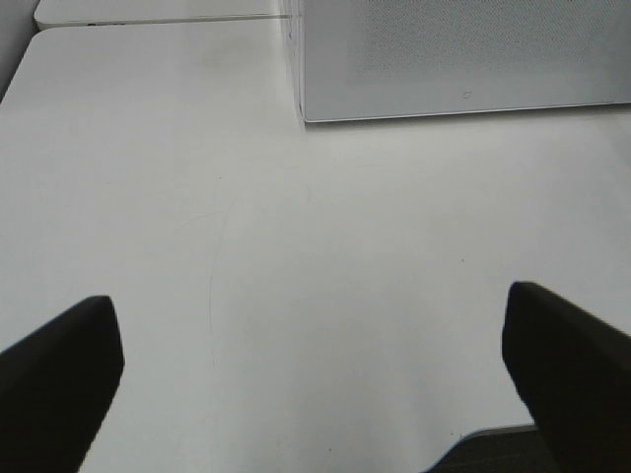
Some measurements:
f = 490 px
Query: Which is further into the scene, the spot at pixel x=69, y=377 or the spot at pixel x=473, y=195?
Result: spot at pixel x=473, y=195
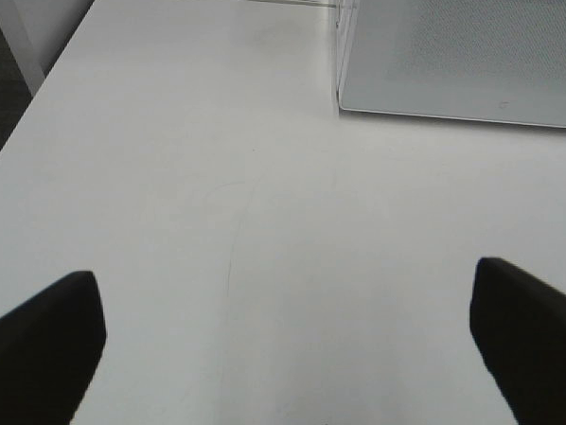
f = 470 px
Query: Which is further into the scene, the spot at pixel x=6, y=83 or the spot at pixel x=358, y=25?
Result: spot at pixel x=6, y=83
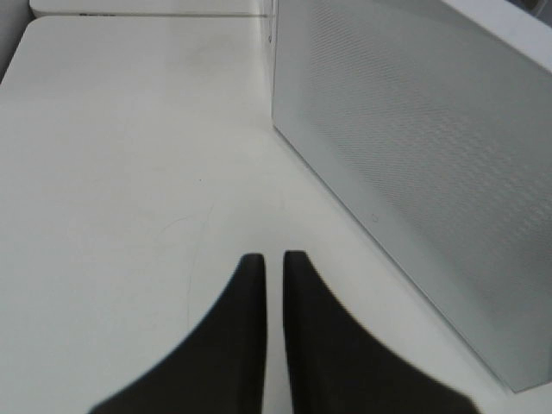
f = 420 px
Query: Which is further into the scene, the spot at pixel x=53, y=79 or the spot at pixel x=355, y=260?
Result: spot at pixel x=53, y=79
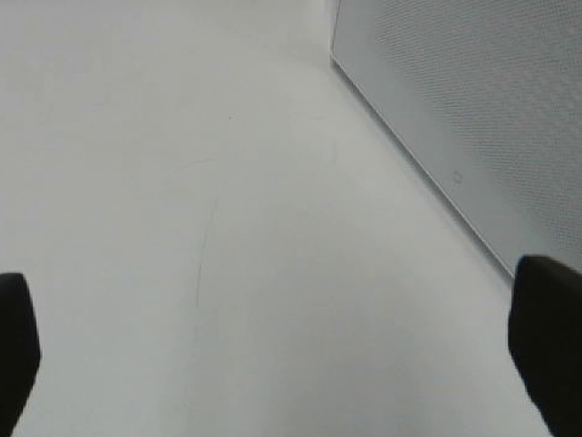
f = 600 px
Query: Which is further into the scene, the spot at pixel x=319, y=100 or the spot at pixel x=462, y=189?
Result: spot at pixel x=319, y=100
